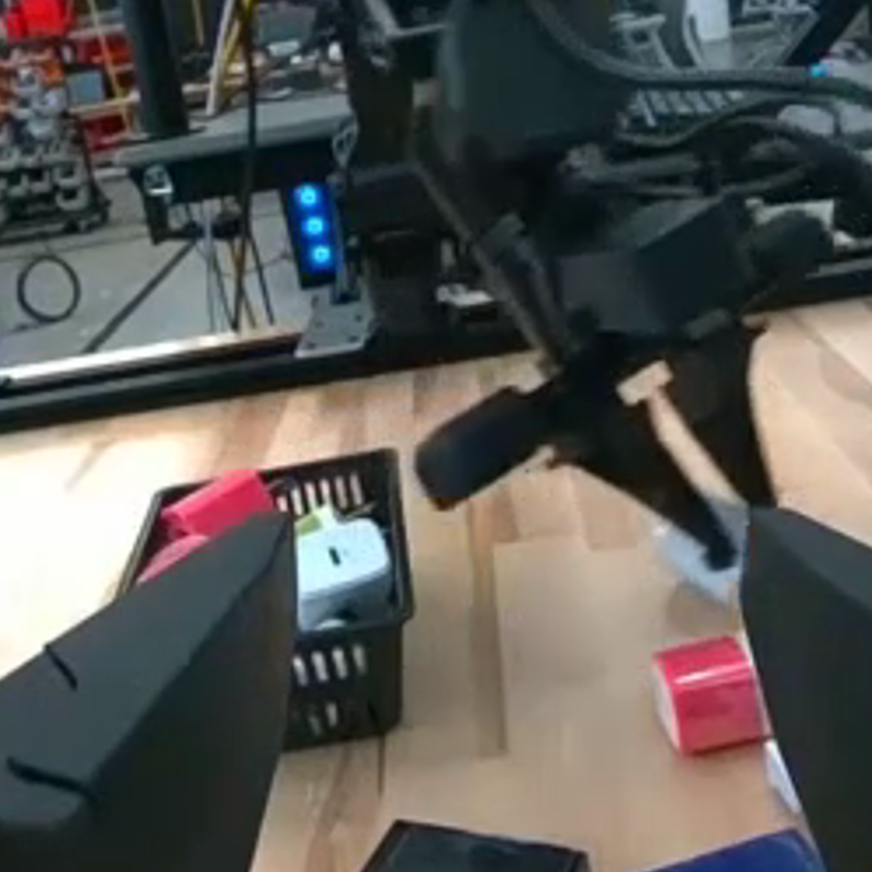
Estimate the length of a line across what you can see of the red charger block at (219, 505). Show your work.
True size: about 4.4 cm
Endpoints: (170, 528), (266, 484)
Size in the image = sqrt((266 - 170)^2 + (528 - 484)^2) = 106 px
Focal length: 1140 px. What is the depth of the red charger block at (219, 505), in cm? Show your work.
Distance = focal length * true size / size in the image = 1140 * 4.4 / 106 = 47.3 cm
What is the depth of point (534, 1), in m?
0.38
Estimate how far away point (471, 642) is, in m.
0.45
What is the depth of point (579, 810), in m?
0.35
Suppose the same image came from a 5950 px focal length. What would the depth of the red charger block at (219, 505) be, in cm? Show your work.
Distance = focal length * true size / size in the image = 5950 * 4.4 / 106 = 247.0 cm
